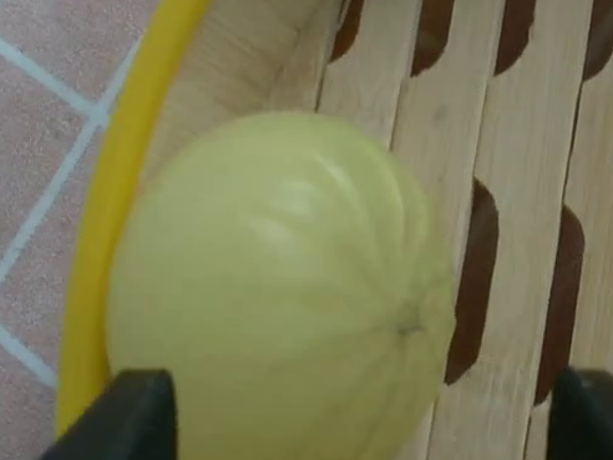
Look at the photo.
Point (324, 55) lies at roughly nineteen centimetres from the camera.
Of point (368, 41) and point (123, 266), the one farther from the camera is point (368, 41).
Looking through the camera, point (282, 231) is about fifteen centimetres away.
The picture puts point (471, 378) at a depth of eighteen centimetres.
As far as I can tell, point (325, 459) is fifteen centimetres from the camera.
